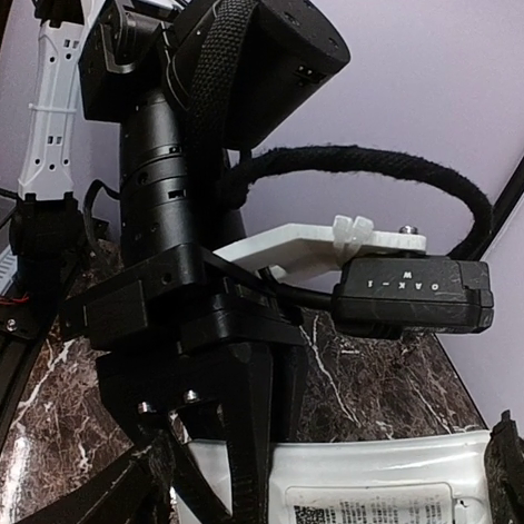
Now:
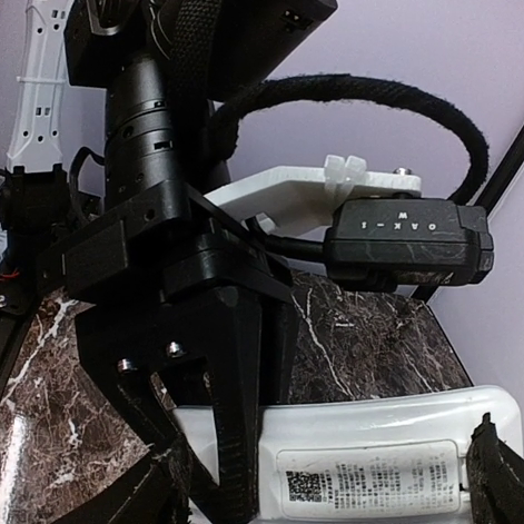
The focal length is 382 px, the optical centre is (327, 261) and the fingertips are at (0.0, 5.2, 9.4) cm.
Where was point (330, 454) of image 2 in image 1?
[335, 492]
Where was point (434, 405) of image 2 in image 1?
[433, 449]
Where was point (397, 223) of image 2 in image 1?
[402, 282]
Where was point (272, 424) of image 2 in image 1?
[281, 461]
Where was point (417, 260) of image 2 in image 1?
[420, 319]
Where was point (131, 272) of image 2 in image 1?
[150, 328]
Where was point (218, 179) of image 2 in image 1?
[231, 222]
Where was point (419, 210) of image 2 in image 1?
[423, 270]
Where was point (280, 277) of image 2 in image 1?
[290, 316]
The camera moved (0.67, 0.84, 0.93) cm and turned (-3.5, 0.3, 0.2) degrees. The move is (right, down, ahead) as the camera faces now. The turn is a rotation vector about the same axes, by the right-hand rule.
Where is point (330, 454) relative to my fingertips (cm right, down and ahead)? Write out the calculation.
In image 1: (335, 492)
Lens distortion: too large to triangulate
Depth ≈ 10.4 cm
Right of the camera ≈ 0.1 cm
Down from the camera ≈ 5.8 cm
From the fingertips = (right, down, depth) - fingertips = (0.1, 5.8, 10.4) - (0.0, 5.2, 9.4) = (0.1, 0.6, 1.0) cm
Is that point where the fingertips would close? maybe
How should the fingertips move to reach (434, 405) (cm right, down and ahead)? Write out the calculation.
In image 1: (433, 449)
Lens distortion: noticeable, but triangulation still works here
Corrected for the turn = (433, 449) rotated by (3.5, -0.3, -0.2) degrees = (429, 420)
Parallax in y = 420 - 405 = 15 px
Pixels from centre = 420 - 261 = 159 px
Depth = (focal length · move down - pixels from centre · move ahead) / parallax = (382 · 0.84 - 159 · 0.93) / 15 = (320.88 - 147.87) / 15 = 173.01 / 15 = 11.5 cm
Right of the camera ≈ 3.5 cm
Down from the camera ≈ 4.7 cm
From the fingertips = (right, down, depth) - fingertips = (3.5, 4.7, 11.5) - (0.0, 5.2, 9.4) = (3.5, -0.5, 2.1) cm
Is that point where the fingertips would close? no
